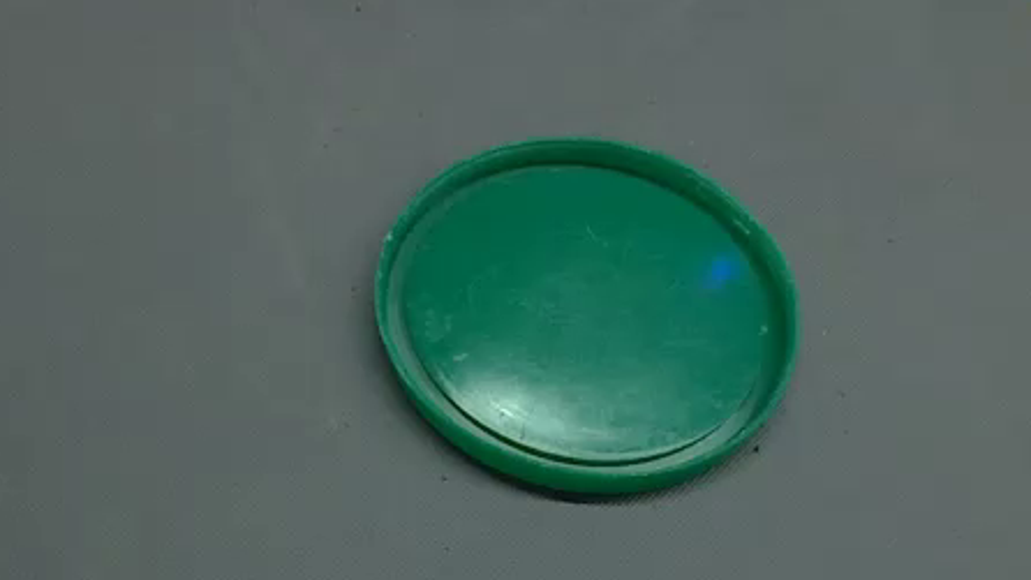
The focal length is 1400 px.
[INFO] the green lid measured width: 8.5 cm
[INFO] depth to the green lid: 28.5 cm
